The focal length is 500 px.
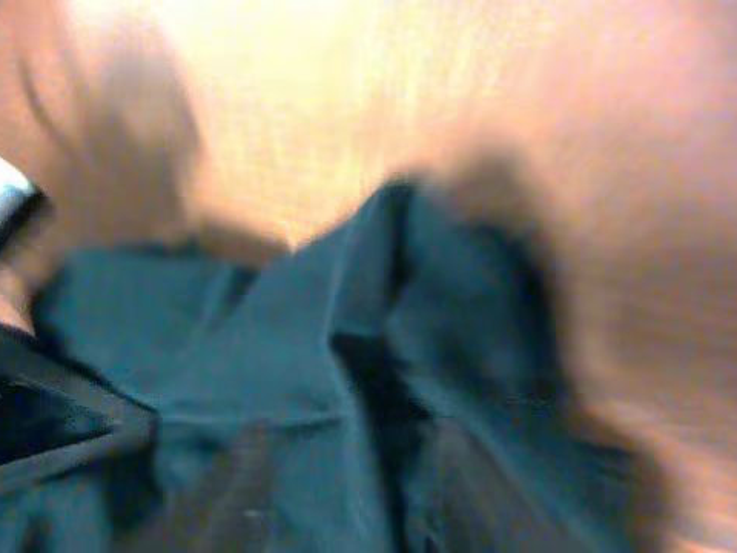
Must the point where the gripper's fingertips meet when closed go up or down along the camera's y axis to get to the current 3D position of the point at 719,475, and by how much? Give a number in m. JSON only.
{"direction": "down", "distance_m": 0.025}

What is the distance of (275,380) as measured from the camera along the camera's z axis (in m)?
0.200

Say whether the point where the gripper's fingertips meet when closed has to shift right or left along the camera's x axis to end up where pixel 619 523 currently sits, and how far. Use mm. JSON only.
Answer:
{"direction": "right", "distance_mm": 80}

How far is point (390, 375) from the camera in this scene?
0.180m

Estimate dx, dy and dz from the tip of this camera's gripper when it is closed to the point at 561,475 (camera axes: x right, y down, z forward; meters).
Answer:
(0.064, 0.029, 0.064)

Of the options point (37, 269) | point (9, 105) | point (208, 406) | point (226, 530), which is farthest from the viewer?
point (9, 105)

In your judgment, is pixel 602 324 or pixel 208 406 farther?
pixel 208 406

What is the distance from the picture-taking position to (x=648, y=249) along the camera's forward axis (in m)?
0.172

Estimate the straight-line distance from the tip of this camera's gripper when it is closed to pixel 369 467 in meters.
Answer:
0.083

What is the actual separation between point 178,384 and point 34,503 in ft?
0.319

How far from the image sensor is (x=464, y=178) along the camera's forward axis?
20.3 cm

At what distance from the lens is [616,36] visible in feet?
0.635

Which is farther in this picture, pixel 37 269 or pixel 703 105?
pixel 37 269

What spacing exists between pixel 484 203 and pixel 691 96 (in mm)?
80

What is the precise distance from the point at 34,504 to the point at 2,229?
13.6 centimetres

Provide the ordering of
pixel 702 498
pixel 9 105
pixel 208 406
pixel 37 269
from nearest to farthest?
pixel 702 498
pixel 208 406
pixel 37 269
pixel 9 105

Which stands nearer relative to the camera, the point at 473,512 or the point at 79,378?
the point at 473,512

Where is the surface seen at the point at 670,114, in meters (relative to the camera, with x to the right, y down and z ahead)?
(0.108, -0.058, 0.180)

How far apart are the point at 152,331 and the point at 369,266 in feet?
0.402

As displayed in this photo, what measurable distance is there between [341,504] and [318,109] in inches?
6.83

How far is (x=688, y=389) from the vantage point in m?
0.158

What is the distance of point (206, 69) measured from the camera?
0.899ft

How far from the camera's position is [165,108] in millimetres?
279

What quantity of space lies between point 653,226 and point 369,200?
101 millimetres

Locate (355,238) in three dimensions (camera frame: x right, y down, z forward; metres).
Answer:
(-0.005, -0.014, 0.189)

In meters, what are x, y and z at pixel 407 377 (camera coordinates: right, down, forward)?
(0.014, 0.036, 0.177)

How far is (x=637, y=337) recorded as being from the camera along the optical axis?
16.7cm
